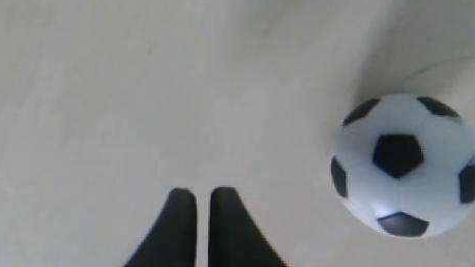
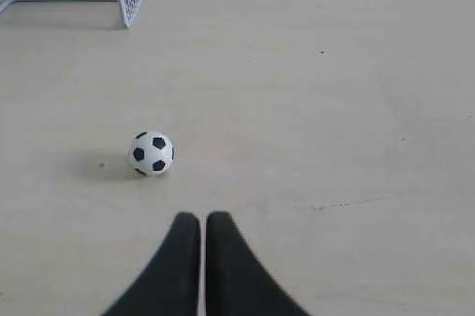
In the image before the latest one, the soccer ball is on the right.
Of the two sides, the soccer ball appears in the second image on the left.
